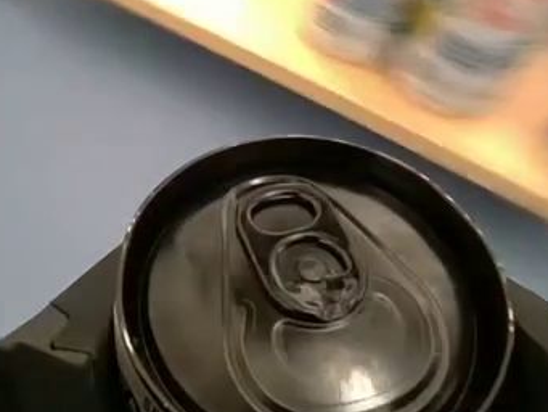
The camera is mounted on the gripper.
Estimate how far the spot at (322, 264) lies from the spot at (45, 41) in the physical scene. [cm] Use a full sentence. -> distance from the spot at (45, 41) to the spot at (322, 264) is roughly 25.9 centimeters
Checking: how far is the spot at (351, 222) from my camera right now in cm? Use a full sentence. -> The distance from the camera to the spot at (351, 222) is 9.5 centimeters.
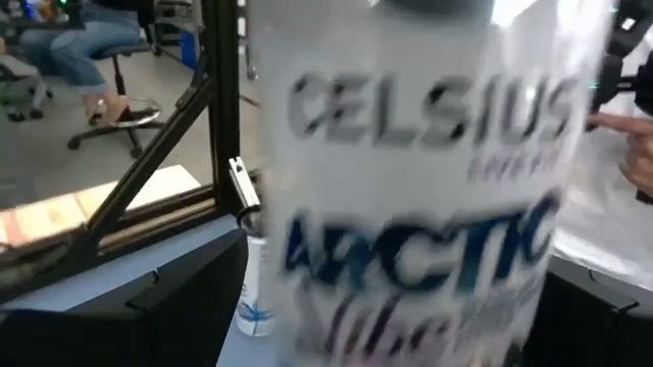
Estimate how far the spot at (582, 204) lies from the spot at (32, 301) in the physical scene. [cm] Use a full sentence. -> distance from the spot at (32, 301) to the spot at (582, 204) is roughly 72.7 centimeters
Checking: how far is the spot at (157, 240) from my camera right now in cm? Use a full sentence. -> The distance from the camera to the spot at (157, 240) is 52.4 centimeters.
